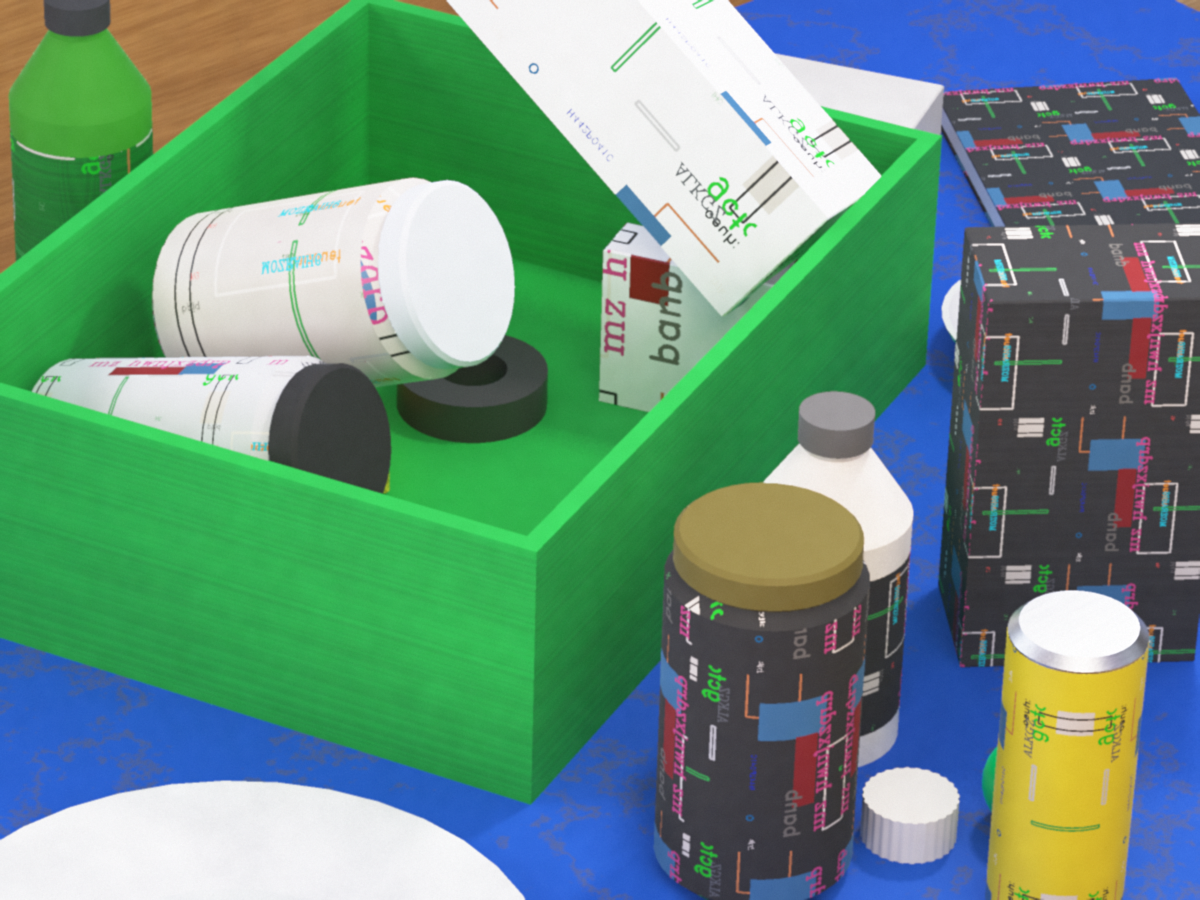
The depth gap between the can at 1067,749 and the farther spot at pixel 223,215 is 0.3 m.
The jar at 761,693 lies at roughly 1.8 m from the camera.
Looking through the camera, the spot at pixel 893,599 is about 1.9 m away.
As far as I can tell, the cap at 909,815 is 1.9 m from the camera.
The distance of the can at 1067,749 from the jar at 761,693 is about 0.1 m.
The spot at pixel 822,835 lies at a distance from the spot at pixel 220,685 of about 0.3 m.
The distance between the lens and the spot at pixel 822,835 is 1.8 m.
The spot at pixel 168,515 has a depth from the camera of 1.9 m.
